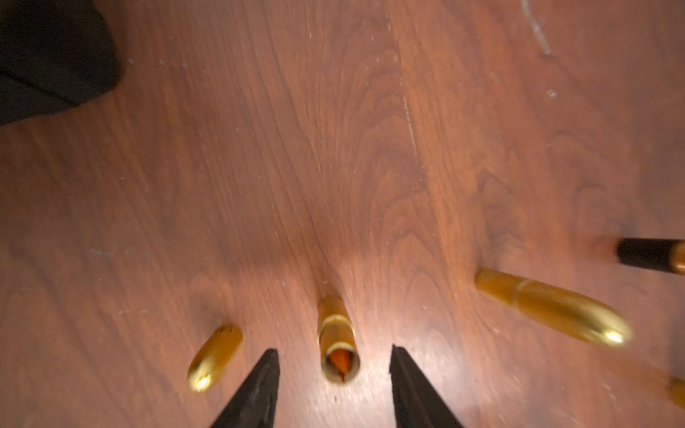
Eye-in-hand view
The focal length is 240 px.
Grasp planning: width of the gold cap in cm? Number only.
1.6
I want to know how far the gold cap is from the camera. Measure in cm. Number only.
12.6
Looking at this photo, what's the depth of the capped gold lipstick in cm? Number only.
11.7
